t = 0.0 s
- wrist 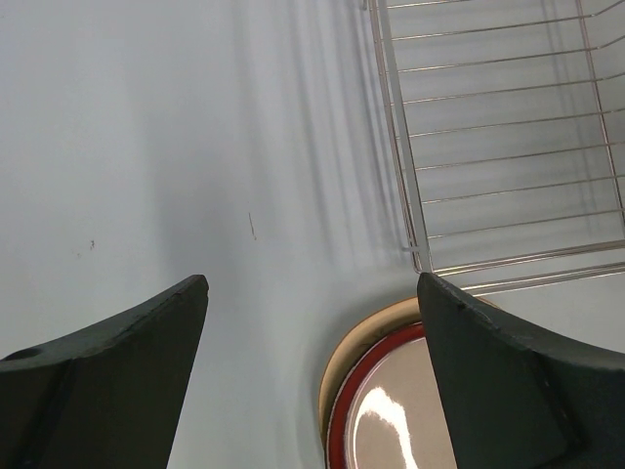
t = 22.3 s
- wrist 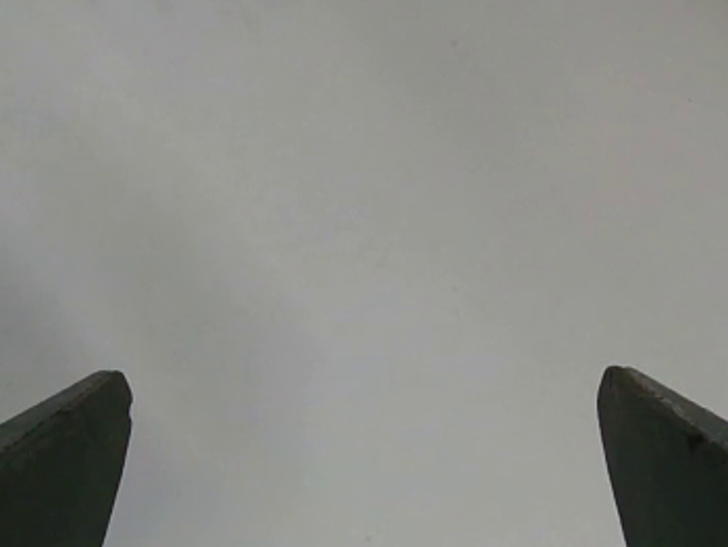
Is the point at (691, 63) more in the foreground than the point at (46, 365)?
No
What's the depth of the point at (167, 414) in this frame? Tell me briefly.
Its depth is about 27.1 cm.
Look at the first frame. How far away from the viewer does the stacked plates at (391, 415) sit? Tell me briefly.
Somewhere near 31.3 cm.
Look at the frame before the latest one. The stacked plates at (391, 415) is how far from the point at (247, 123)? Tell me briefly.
Approximately 28.1 cm.
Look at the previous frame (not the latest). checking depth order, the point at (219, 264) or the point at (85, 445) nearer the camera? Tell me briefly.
Closer: the point at (85, 445)
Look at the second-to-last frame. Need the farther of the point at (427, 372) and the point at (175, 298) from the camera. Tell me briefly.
The point at (427, 372) is deeper.
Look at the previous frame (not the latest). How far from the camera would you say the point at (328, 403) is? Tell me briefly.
It's 30.4 cm away.
